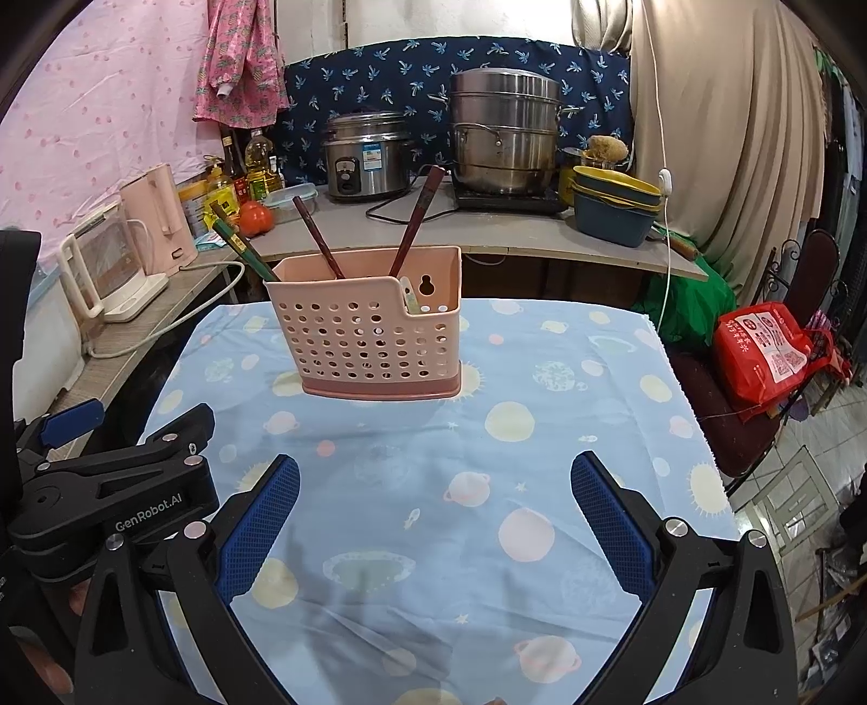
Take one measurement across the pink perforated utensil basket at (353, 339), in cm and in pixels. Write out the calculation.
Real size ≈ 16.0 cm
Edge pixels: (363, 249), (363, 399)
Size in pixels = 399 - 249 = 150 px
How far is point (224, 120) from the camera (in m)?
0.704
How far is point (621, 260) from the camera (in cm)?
58.5
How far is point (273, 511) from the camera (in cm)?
8.0
